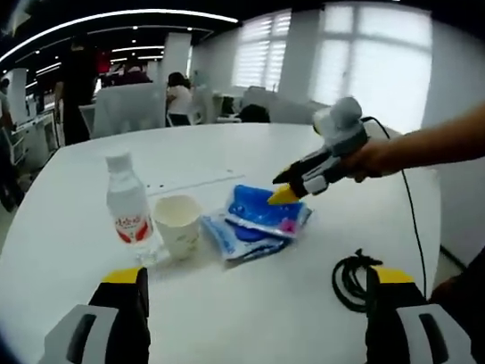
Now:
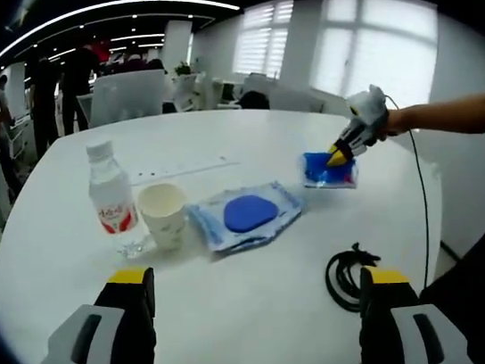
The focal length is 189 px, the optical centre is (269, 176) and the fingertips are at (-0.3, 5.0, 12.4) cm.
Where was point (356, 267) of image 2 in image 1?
[360, 271]
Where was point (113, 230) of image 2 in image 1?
[129, 239]
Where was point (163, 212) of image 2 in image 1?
[179, 222]
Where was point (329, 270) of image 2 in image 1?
[335, 275]
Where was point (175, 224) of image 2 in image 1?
[190, 234]
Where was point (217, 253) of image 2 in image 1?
[230, 262]
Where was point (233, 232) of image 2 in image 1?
[243, 241]
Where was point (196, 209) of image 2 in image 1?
[208, 219]
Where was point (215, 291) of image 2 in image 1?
[229, 297]
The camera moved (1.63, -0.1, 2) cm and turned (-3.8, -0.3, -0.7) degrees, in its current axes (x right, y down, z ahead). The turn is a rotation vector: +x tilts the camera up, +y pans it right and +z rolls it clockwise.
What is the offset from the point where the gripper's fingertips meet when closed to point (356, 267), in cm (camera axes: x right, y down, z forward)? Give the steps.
In image 1: (360, 271)
Lens distortion: too large to triangulate
Estimated depth: about 25.8 cm
Right of the camera: about 14.0 cm
Down from the camera: about 14.7 cm
From the fingertips = (right, down, depth) - fingertips = (14.0, 14.7, 25.8) - (-0.3, 5.0, 12.4) = (14.3, 9.7, 13.4) cm
Is that point where the fingertips would close? no
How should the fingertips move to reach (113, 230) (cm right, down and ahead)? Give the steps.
In image 1: (129, 239)
Lens distortion: too large to triangulate
Estimated depth: about 17.8 cm
Right of the camera: about -20.6 cm
Down from the camera: about 7.1 cm
From the fingertips = (right, down, depth) - fingertips = (-20.6, 7.1, 17.8) - (-0.3, 5.0, 12.4) = (-20.3, 2.1, 5.4) cm
Is that point where the fingertips would close? no
